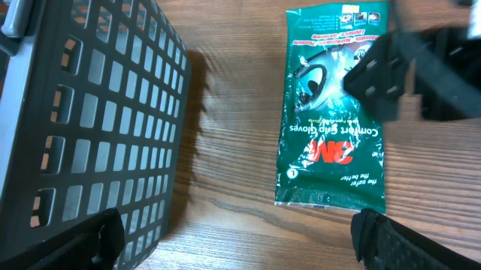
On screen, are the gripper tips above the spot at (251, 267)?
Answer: Yes.
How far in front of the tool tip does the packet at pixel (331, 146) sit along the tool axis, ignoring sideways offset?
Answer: 22.1 centimetres.
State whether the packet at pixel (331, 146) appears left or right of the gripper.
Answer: Right.
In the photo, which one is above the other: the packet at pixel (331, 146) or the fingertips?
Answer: The packet at pixel (331, 146).
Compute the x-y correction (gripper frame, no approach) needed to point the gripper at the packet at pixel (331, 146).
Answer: Right 12.4 centimetres, down 8.7 centimetres.
